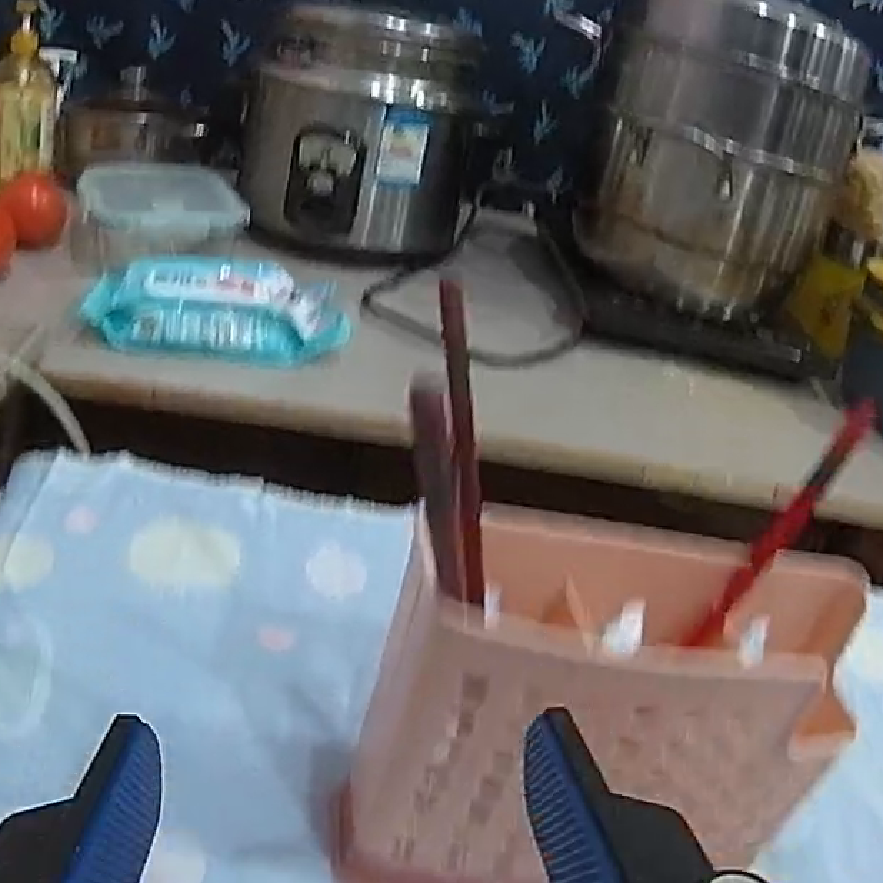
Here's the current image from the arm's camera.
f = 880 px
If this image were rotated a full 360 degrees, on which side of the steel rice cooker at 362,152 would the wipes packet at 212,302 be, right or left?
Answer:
Left
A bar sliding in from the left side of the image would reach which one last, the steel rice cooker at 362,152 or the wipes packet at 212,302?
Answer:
The steel rice cooker
